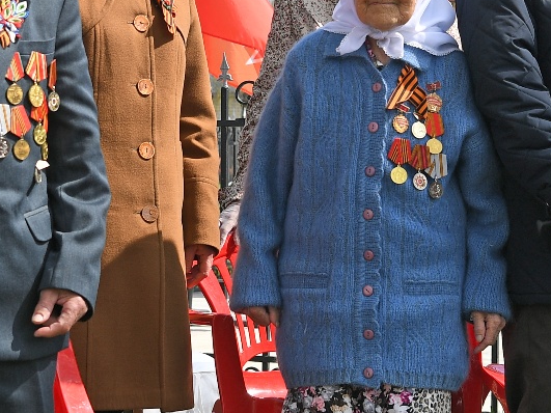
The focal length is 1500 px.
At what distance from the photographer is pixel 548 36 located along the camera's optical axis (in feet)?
13.1

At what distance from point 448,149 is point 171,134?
76 centimetres

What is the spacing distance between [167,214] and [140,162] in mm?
161

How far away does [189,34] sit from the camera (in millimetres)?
4238

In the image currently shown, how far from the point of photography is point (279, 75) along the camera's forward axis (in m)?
4.20

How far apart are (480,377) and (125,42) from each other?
4.52 ft

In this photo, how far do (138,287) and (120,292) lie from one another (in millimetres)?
48

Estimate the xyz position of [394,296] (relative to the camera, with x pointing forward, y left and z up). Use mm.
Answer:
(3813, -303, -228)

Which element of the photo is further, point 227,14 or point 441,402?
point 227,14

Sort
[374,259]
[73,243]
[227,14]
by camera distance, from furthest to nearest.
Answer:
[227,14] > [374,259] > [73,243]

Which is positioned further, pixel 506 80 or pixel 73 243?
pixel 506 80

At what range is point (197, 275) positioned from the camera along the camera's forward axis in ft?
14.0

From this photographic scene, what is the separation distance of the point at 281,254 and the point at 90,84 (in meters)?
0.94

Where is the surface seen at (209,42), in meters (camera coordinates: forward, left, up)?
(7.18, 0.32, 0.79)

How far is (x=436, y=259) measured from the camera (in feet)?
12.6

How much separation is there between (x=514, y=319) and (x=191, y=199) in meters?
0.96

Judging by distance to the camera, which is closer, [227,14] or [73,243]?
[73,243]

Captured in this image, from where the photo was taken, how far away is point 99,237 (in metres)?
3.11

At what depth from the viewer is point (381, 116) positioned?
3887mm

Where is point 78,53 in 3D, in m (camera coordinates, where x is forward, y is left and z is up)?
(3.17, 0.42, 0.32)

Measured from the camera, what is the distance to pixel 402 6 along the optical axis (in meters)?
3.89

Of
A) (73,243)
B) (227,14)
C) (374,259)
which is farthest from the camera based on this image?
(227,14)

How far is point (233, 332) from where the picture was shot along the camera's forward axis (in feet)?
13.4
